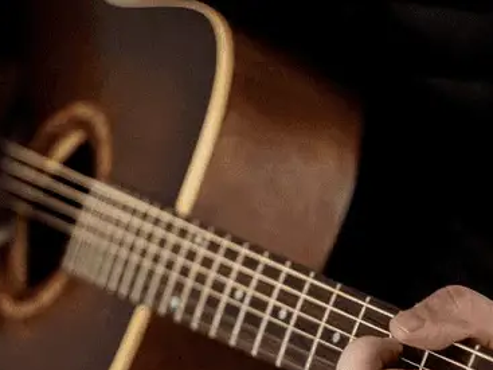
Query: Where along the depth axis is the guitar neck at column 254, row 298, counting from the camera?
Result: 653 mm
Query: Can you estimate how far the guitar sound hole at column 55, row 202 is from the guitar neck at column 254, row 298?
Result: 154 mm
Query: So how far away from us is the guitar sound hole in this picture?
Result: 743 mm
